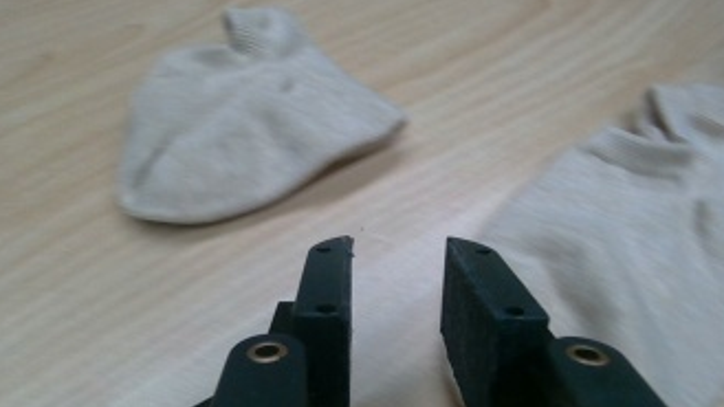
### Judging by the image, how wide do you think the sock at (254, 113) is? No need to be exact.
Around 9 centimeters.

